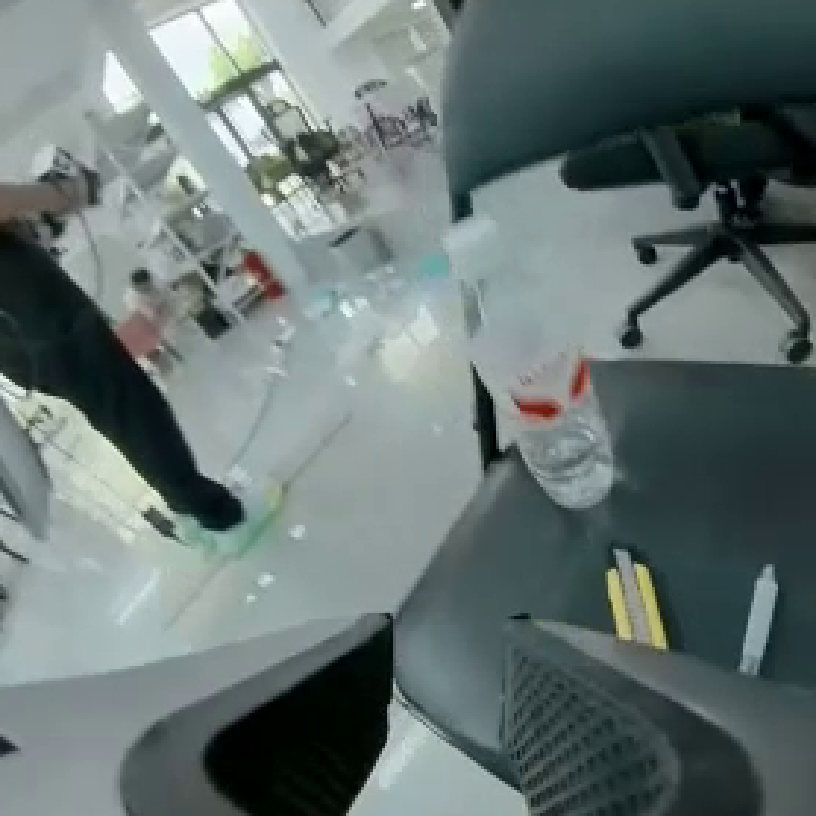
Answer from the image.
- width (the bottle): 2.3 inches
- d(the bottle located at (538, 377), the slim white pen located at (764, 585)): 7.8 inches
